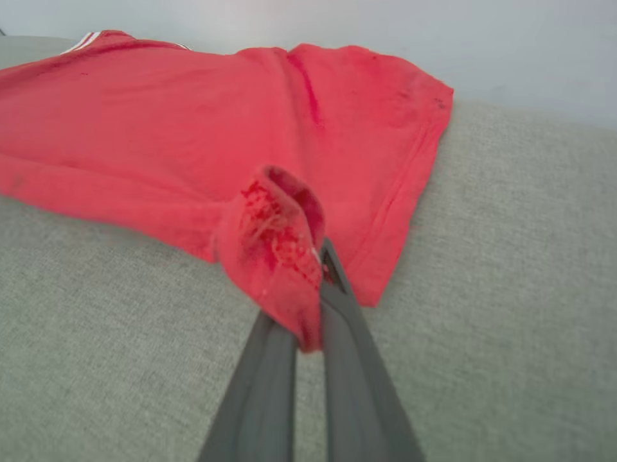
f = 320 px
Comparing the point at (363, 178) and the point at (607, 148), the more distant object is the point at (607, 148).
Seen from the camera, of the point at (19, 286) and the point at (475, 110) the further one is the point at (475, 110).
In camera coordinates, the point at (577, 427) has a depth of 12.2 cm.
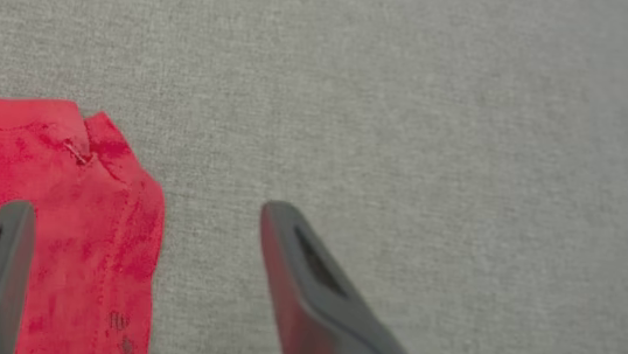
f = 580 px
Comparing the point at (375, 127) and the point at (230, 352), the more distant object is the point at (375, 127).
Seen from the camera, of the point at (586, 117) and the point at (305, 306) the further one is the point at (586, 117).
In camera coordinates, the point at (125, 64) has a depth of 22.5 cm.
